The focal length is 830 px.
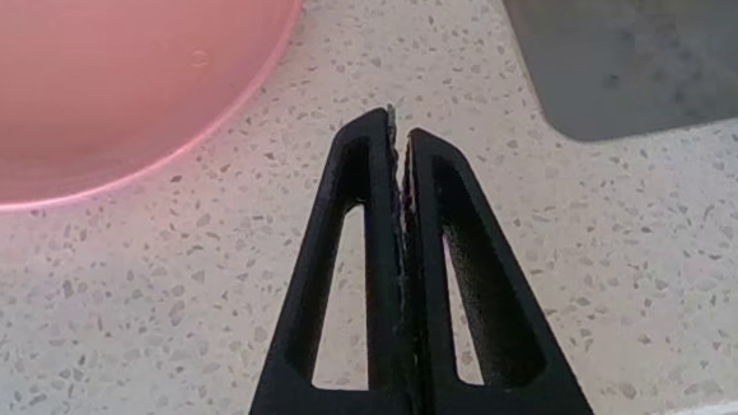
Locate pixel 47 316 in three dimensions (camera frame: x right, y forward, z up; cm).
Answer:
(-11.1, 27.8, -3.7)

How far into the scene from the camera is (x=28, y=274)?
284mm

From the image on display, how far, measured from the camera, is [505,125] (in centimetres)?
31.2

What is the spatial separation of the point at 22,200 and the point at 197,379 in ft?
0.272

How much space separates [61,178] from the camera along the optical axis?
28.5 centimetres

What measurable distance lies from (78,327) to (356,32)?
0.511 ft

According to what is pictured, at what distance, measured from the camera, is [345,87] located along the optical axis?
31.9cm

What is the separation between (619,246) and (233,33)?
16.3cm

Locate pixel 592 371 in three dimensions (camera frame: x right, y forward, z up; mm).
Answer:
(71, 271, -52)

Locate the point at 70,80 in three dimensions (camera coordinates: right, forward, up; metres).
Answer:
(-0.117, 0.315, 0.050)

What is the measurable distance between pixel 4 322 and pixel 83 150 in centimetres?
6.7

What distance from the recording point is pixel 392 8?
33.7cm

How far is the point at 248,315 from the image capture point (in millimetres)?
279

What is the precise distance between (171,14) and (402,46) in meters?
0.095

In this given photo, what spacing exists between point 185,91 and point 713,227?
19.7cm

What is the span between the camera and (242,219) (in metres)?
0.294

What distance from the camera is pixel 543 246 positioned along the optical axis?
29.1 cm

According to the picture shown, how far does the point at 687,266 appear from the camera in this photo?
0.946 feet
